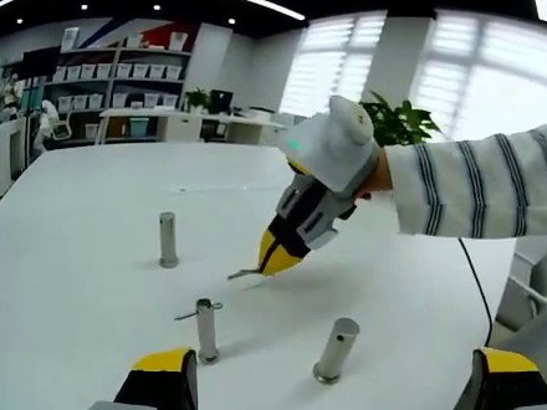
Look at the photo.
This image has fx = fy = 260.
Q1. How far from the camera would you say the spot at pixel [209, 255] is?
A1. 0.346 m.

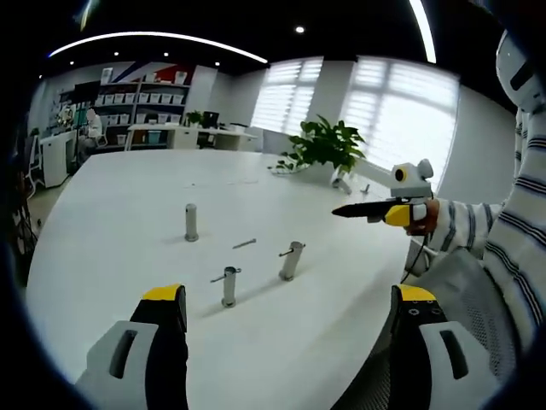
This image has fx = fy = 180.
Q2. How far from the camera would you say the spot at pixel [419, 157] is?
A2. 1.810 m.

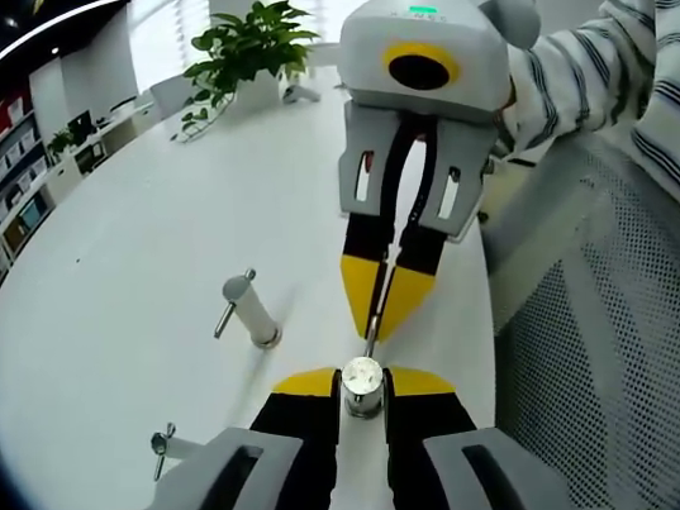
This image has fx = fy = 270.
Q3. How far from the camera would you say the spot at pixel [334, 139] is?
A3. 0.467 m.

